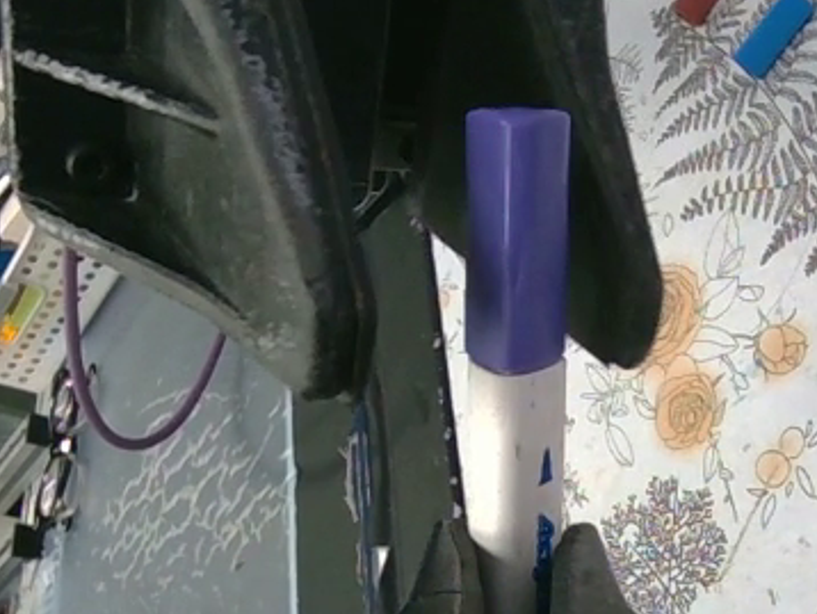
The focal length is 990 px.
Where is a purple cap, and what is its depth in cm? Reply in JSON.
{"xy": [519, 138], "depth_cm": 11.1}
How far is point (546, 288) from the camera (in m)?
0.12
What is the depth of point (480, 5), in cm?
14.7
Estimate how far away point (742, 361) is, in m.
0.32
